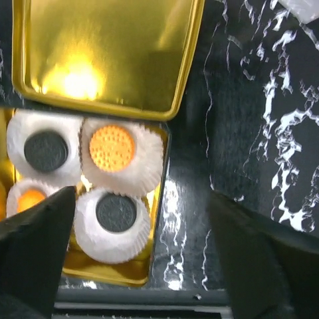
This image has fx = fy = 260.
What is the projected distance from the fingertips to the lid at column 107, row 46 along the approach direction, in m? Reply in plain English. 0.175 metres along the approach axis.
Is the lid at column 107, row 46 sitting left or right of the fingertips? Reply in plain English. The lid at column 107, row 46? left.
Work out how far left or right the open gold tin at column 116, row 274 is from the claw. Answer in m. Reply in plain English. Roughly 0.026 metres left.
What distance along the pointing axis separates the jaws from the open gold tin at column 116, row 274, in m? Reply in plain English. About 0.007 metres, forward only.
